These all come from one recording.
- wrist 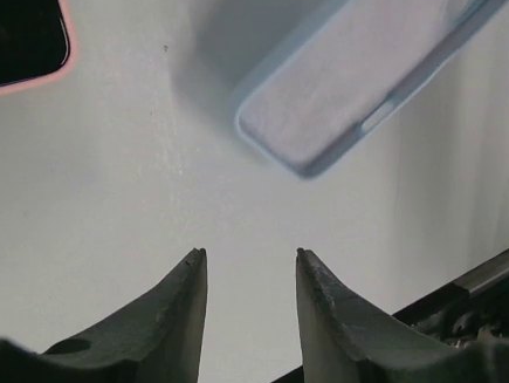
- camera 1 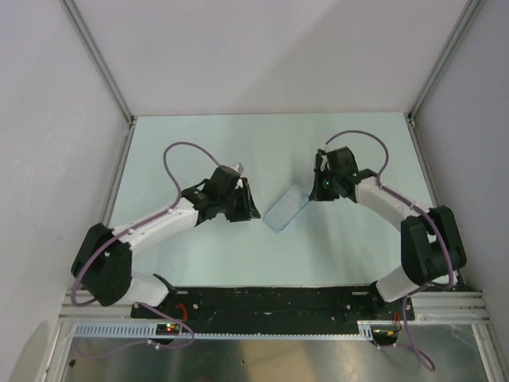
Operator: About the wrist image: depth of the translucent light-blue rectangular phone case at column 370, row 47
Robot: about 220 millimeters
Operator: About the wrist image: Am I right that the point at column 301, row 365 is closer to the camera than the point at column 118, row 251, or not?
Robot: no
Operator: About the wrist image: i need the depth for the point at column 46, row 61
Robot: about 176 millimeters
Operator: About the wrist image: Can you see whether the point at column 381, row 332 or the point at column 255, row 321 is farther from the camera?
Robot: the point at column 255, row 321
